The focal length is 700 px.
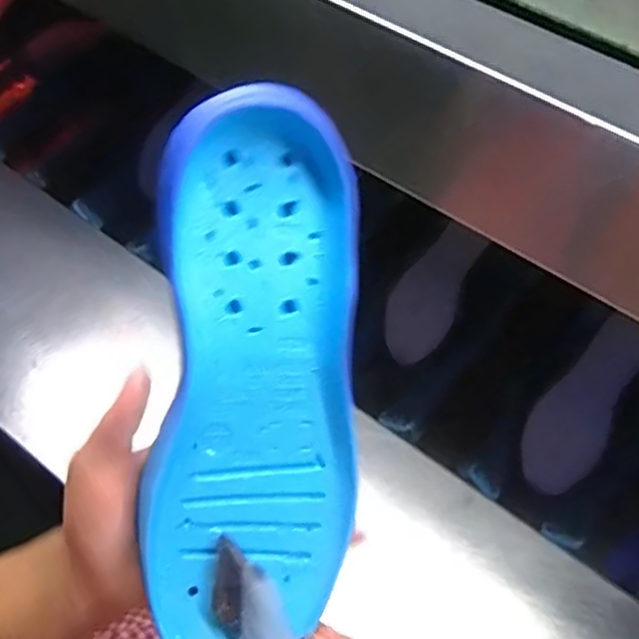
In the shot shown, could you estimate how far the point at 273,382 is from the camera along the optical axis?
11.84 inches

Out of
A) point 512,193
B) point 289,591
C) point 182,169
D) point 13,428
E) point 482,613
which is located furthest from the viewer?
point 512,193

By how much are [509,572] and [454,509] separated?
0.071 metres

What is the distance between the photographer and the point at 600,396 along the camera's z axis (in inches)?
27.89

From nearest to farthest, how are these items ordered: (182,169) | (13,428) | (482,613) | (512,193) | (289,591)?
(182,169) → (289,591) → (482,613) → (13,428) → (512,193)

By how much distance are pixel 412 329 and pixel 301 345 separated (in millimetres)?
502

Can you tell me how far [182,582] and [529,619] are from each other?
1.345 ft

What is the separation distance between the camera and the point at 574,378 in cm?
71.9

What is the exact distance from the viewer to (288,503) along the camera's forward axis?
1.014 feet

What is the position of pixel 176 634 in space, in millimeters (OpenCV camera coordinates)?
(-62, 137, 290)

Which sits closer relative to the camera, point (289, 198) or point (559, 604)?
point (289, 198)

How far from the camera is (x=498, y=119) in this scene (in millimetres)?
806

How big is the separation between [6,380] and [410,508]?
1.406 ft

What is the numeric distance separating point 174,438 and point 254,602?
0.251 ft

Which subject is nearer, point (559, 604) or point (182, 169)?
point (182, 169)

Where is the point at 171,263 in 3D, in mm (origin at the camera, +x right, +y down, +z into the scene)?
(-59, -22, 278)

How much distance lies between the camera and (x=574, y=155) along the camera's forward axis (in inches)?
29.66

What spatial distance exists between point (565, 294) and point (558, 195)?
105 mm

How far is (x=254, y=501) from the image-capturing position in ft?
1.004

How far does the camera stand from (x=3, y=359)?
720 mm

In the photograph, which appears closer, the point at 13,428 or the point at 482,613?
the point at 482,613

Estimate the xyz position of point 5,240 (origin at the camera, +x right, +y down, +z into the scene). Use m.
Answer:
(-0.379, -0.094, 0.827)

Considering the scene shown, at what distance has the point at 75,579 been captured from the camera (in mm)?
318
